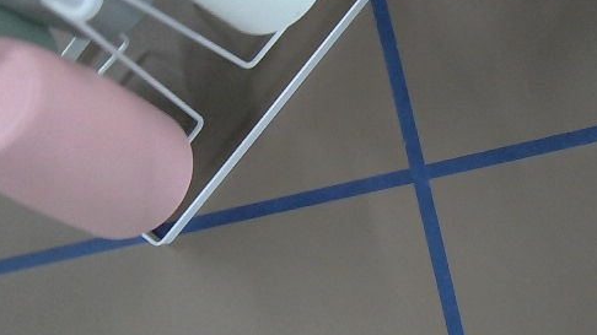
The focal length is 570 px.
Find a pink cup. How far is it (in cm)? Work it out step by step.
Location: (69, 145)
Edge pixels: (37, 210), (99, 77)
Span in the image = √((99 - 37)² + (210 - 77)²) = 147 px
True span ≈ 6.7 cm
Distance from the camera = focal length · true span / span in the image = 570 · 6.7 / 147 = 26.0 cm
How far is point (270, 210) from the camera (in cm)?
36.7
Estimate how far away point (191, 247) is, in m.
0.370
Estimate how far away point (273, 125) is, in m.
0.368
